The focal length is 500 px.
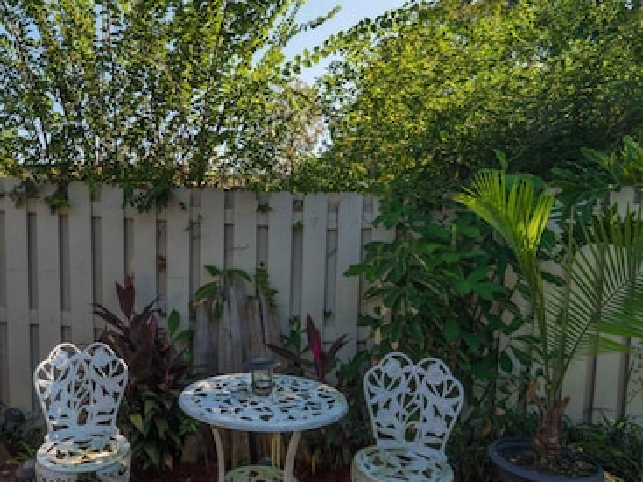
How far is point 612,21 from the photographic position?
3.30m

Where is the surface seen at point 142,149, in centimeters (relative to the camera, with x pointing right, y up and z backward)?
(-114, 57, -306)

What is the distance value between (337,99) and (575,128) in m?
1.41

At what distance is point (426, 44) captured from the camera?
138 inches

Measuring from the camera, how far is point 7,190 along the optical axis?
9.71ft

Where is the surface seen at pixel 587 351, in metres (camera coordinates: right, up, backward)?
(1.19, -0.52, -2.50)

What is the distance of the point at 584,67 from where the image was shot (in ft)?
10.2

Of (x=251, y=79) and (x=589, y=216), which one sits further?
(x=251, y=79)

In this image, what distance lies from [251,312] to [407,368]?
42.5 inches

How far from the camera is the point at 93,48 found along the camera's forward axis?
287 centimetres

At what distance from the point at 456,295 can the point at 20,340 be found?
270 cm

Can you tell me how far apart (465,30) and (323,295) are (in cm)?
200

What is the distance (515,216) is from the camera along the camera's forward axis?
2.32 metres

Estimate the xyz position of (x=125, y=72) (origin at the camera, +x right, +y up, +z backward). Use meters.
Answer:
(-1.19, 1.01, -2.91)

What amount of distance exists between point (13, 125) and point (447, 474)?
3074mm

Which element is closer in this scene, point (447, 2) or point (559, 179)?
point (559, 179)

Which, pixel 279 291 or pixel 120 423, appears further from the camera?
pixel 279 291

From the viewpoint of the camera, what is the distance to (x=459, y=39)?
3.67 m

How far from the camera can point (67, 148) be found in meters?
2.95

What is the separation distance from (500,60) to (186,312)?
2.57 meters

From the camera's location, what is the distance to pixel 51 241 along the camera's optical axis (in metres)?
2.98
